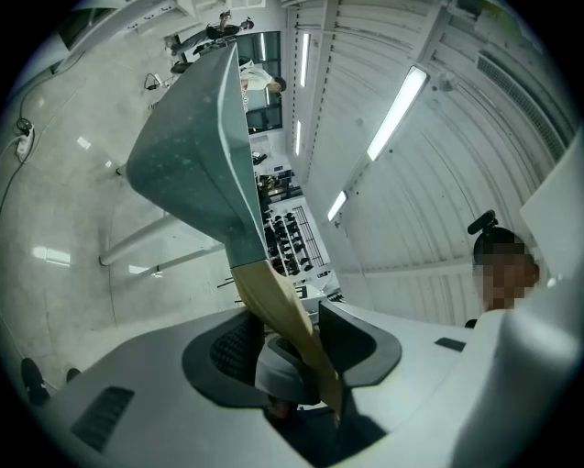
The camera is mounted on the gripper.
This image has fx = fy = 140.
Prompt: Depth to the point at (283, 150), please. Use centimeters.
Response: about 495.8 cm

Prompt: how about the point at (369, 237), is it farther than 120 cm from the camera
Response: yes

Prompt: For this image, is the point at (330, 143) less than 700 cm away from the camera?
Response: yes

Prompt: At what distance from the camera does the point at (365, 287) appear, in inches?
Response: about 136.0 in

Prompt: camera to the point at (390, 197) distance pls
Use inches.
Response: about 77.2 in

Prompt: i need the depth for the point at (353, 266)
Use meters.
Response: about 3.789 m

